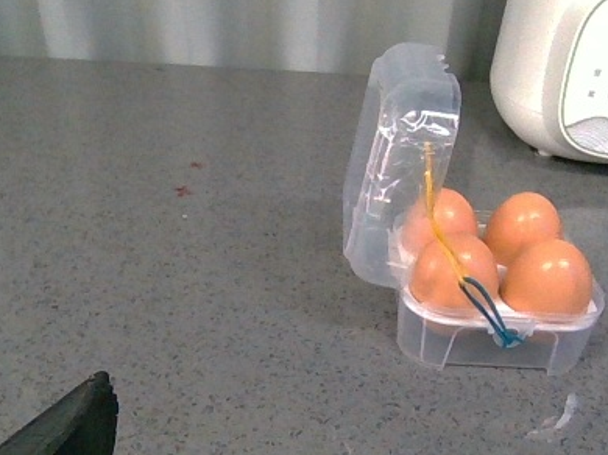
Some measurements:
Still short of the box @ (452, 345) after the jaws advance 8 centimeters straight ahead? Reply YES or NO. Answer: YES
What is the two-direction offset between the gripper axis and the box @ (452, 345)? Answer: right 5.8 centimeters, then down 11.4 centimeters
